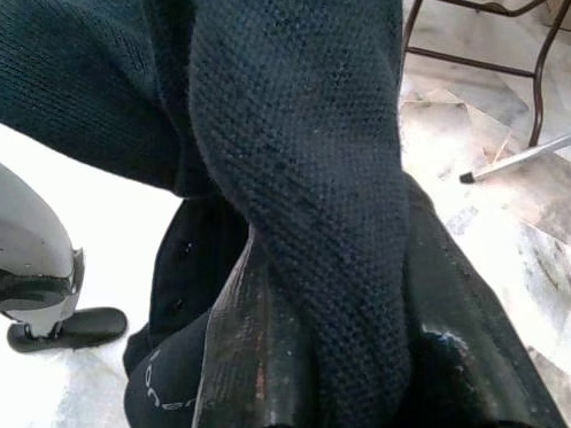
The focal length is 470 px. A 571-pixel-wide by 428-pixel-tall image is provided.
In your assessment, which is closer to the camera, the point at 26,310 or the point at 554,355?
the point at 26,310

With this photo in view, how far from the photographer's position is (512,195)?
114.0 centimetres

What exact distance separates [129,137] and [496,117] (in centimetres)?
133.8

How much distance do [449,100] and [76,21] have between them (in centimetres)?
128.1

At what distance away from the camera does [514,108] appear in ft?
4.260

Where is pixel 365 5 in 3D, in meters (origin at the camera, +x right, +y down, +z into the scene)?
(0.011, -0.028, 0.063)

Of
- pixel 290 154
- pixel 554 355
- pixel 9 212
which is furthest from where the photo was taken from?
pixel 554 355

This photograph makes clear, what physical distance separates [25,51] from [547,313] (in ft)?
3.743

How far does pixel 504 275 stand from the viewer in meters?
1.022

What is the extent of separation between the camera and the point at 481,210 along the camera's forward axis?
3.584 feet

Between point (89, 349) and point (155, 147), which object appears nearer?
point (155, 147)

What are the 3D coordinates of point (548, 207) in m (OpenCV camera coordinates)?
(0.669, -0.017, 1.152)

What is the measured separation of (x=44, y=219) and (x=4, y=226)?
0.176 ft

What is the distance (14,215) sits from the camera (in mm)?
405

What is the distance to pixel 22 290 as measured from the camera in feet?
1.531

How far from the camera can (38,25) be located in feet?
0.295

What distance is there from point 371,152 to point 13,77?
0.071 meters

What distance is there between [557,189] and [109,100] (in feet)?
4.350

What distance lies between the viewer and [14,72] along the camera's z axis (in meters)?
0.089

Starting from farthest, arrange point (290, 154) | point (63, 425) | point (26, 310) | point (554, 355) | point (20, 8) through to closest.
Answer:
point (554, 355)
point (63, 425)
point (26, 310)
point (20, 8)
point (290, 154)

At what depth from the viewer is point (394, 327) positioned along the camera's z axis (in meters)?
0.055

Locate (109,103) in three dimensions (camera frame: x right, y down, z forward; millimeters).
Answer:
(-36, -22, 96)

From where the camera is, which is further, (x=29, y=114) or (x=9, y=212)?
(x=9, y=212)
